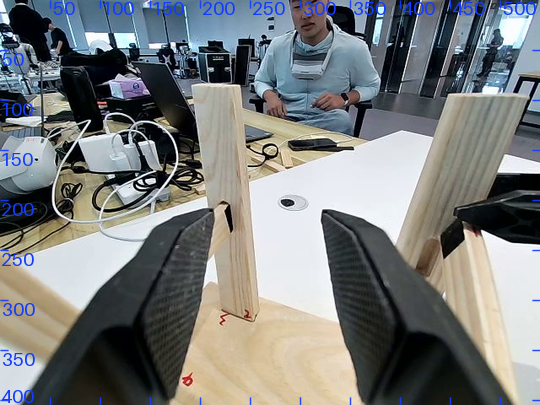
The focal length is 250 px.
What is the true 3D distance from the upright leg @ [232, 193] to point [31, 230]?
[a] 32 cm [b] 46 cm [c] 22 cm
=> b
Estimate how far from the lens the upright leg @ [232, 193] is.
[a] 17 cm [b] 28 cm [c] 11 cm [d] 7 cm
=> a
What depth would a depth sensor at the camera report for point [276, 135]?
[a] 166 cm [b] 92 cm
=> b
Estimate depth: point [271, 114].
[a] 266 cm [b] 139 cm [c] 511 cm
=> b
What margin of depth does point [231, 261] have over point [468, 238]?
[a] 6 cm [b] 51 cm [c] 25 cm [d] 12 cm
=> a
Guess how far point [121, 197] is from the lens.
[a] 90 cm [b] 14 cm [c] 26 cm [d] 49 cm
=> d
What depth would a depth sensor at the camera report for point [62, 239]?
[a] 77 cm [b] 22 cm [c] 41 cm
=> c
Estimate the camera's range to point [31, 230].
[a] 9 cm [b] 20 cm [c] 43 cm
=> c
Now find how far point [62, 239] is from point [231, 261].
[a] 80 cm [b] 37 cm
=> b
